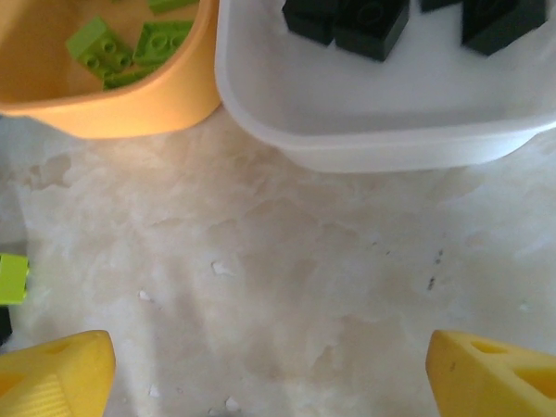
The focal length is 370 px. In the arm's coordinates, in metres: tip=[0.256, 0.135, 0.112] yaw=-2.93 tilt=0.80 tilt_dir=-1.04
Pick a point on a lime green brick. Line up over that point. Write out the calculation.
Lime green brick: at (96, 47)
Spot straight below the gripper: (330, 335)
Offset right in the picture ≈ -0.144 m
Offset up in the picture ≈ 0.185 m
Picture right, in the arm's axes = (cos(yaw), sin(yaw)) = (cos(-2.93), sin(-2.93)) = (-0.978, -0.210)
Picture up, in the arm's axes = (-sin(yaw), cos(yaw)) = (0.210, -0.978)
Move = offset right × picture right + offset up × picture up = -0.144 × (-0.978, -0.210) + 0.185 × (0.210, -0.978) = (0.180, -0.151) m
Goal = tip + move = (0.256, 0.135) + (0.180, -0.151) = (0.436, -0.016) m
Distance to move = √(0.180² + (-0.151)²) = 0.235 m
Lined up before the move (within 0.02 m)? 0.235 ≥ 0.02, so no
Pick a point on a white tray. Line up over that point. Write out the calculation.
White tray: at (440, 106)
Spot straight below the gripper: (330, 335)
Offset right in the picture ≈ 0.066 m
Offset up in the picture ≈ 0.119 m
Picture right, in the arm's axes = (cos(yaw), sin(yaw)) = (cos(-2.93), sin(-2.93)) = (-0.978, -0.210)
Picture up, in the arm's axes = (-sin(yaw), cos(yaw)) = (0.210, -0.978)
Move = offset right × picture right + offset up × picture up = 0.066 × (-0.978, -0.210) + 0.119 × (0.210, -0.978) = (-0.040, -0.130) m
Goal = tip + move = (0.256, 0.135) + (-0.040, -0.130) = (0.216, 0.005) m
Distance to move = √((-0.040)² + (-0.130)²) = 0.136 m
Lined up before the move (within 0.02 m)? 0.136 ≥ 0.02, so no
